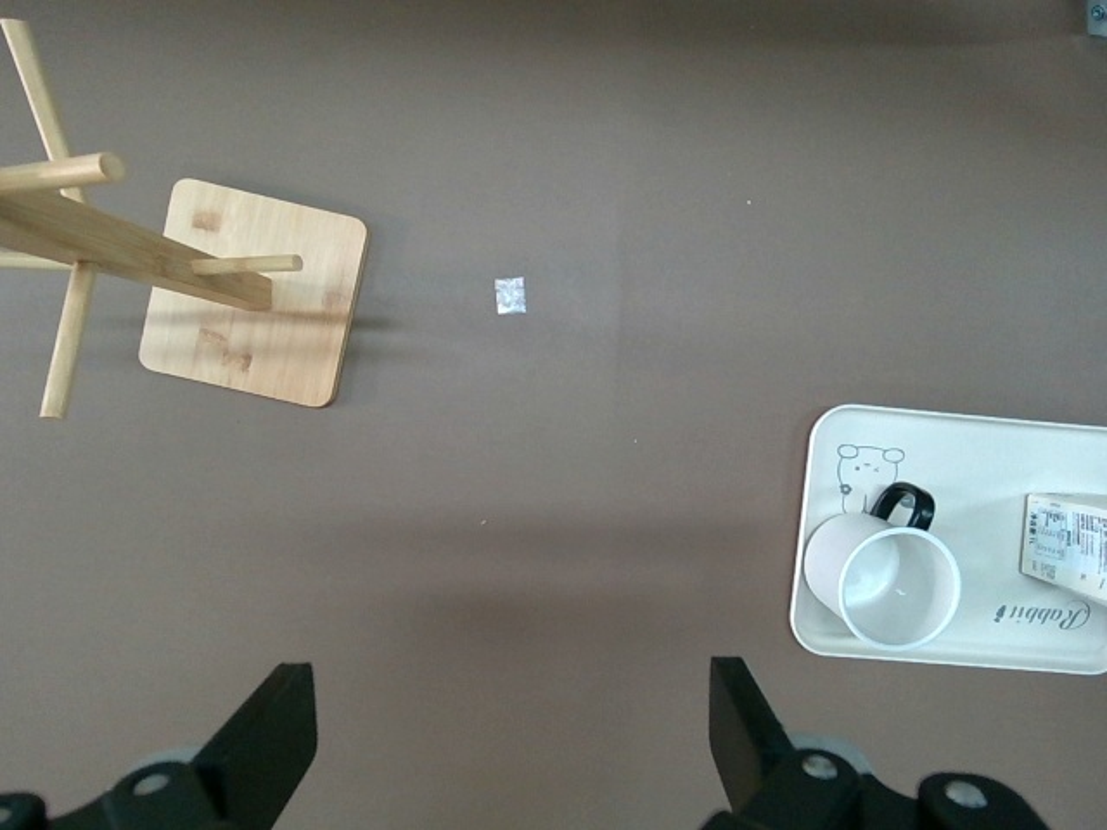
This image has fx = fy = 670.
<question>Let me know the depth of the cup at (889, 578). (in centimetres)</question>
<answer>Approx. 58.8 centimetres.</answer>
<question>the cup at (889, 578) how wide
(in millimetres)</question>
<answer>Approx. 97 millimetres.</answer>
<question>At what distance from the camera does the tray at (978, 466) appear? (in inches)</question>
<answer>Approx. 23.1 inches.</answer>
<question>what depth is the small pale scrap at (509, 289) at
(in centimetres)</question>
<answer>Approx. 56.6 centimetres.</answer>
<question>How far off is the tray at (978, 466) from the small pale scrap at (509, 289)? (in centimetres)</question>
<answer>Approx. 43.8 centimetres.</answer>
